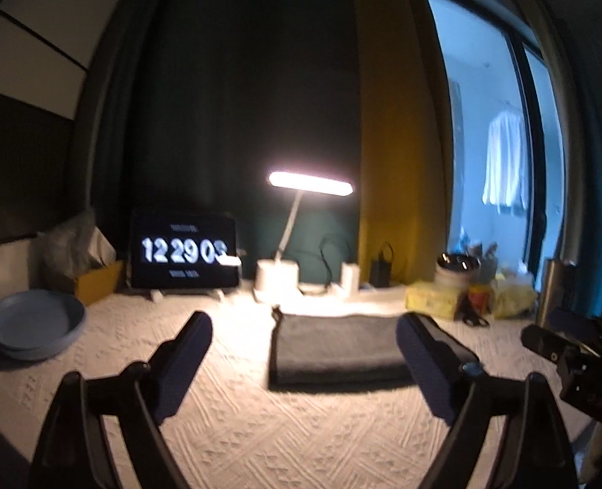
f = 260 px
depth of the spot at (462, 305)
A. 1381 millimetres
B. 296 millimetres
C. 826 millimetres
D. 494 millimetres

D

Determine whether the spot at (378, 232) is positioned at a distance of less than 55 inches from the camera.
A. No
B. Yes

B

